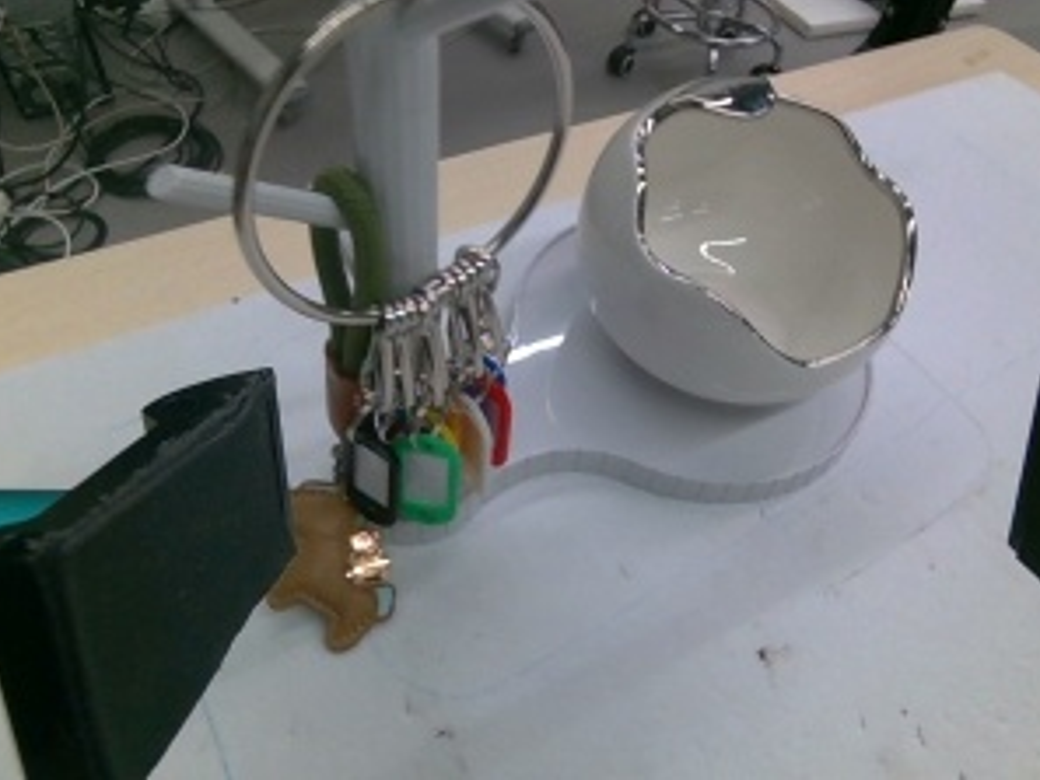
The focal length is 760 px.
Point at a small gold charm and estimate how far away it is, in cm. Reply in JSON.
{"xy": [334, 578], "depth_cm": 25.7}
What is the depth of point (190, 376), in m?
0.313
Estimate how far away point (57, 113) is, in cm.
124.3
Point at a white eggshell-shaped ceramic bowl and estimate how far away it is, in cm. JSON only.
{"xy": [747, 225], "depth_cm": 34.6}
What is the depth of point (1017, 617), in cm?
29.5
